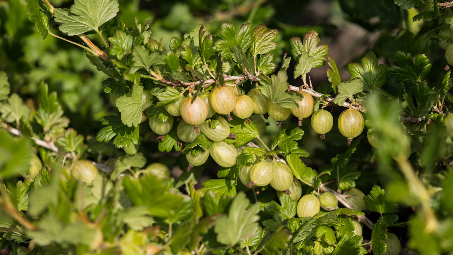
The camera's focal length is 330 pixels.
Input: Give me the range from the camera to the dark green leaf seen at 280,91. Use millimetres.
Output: roughly 217 mm
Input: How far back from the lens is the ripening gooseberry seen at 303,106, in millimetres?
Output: roughly 229 mm
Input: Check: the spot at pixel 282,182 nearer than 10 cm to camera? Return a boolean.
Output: false
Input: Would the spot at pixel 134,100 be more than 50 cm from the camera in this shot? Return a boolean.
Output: false
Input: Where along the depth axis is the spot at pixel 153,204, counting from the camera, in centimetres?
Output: roughly 19.2 cm
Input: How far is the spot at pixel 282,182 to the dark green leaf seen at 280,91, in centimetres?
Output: roughly 7.5 cm
